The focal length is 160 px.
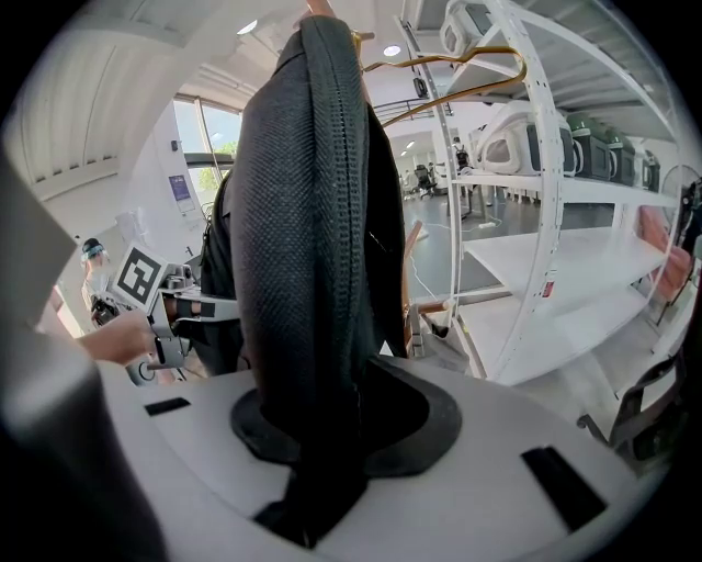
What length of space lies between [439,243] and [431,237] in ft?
0.730

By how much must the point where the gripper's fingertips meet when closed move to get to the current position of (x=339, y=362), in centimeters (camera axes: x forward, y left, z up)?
(-4.1, -0.2, 1.6)

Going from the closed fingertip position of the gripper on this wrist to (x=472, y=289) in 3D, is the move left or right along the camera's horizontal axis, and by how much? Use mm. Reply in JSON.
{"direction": "right", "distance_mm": 846}

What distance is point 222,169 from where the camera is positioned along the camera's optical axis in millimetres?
2979

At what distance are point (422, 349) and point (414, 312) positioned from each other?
0.084 m

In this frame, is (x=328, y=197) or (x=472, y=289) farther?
(x=472, y=289)

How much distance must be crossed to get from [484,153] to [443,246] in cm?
142.0

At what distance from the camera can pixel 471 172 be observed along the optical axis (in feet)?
1.899

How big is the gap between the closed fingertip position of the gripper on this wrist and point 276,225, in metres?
0.091

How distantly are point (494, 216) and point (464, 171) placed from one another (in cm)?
224.6

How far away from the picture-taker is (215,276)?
7.36 inches

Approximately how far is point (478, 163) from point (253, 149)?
83.8cm

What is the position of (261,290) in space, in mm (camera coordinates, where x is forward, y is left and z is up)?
(52, 30, -5)

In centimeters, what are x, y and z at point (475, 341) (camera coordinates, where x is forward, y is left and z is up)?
(80.2, -74.1, -39.0)

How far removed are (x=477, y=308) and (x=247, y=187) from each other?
1342 millimetres

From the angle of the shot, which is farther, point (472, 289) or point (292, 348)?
point (472, 289)

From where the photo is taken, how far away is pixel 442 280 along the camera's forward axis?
1227 millimetres

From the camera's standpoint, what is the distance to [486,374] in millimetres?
637

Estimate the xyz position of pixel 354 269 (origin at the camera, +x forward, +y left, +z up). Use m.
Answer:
(0.061, -0.002, 0.002)

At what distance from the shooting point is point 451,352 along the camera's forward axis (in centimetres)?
28.1

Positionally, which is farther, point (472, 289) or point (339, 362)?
point (472, 289)

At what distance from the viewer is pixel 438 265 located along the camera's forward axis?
1427 millimetres

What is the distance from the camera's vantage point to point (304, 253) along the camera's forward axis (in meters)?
0.054

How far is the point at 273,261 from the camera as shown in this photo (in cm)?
5.1
